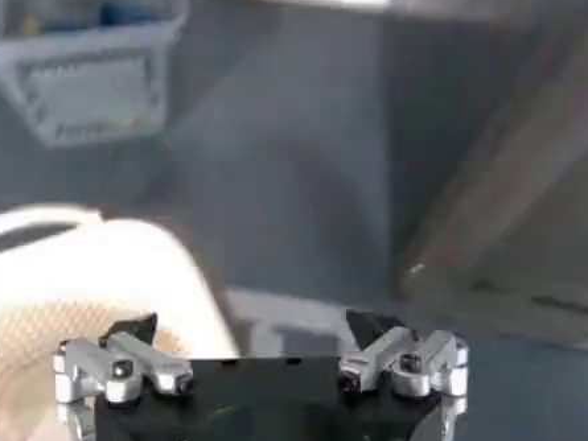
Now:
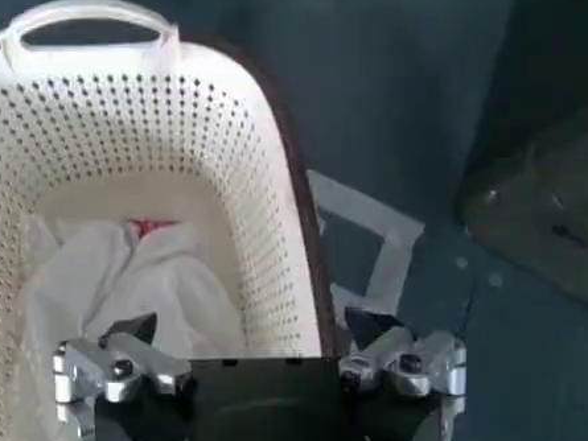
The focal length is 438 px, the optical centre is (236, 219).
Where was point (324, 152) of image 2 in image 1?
[261, 270]
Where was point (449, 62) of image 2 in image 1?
[347, 165]
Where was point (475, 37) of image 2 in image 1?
[361, 141]
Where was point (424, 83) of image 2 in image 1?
[331, 188]
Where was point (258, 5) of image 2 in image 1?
[173, 160]
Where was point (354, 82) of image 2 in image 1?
[271, 202]
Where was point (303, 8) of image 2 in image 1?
[212, 153]
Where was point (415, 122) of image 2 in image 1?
[333, 222]
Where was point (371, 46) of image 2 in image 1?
[278, 169]
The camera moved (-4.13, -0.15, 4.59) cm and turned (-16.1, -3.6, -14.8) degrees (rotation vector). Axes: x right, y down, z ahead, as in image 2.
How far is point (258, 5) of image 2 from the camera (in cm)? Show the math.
Match in image 1: (173, 160)
Lens distortion: small
Corrected for the turn = (173, 160) rotated by (16.1, 3.6, 14.8) degrees = (232, 16)
Disparity in x = 232 - 258 = -26 px
Pixels from centre = 232 - 236 = -4 px
Depth = (focal length × move right - pixels from centre × move ahead) / disparity = (438 × (-4.13) - (-4) × 4.59) / (-26) = (-1808.94 - (-18.36)) / (-26) = -1790.58 / (-26) = 68.9 cm
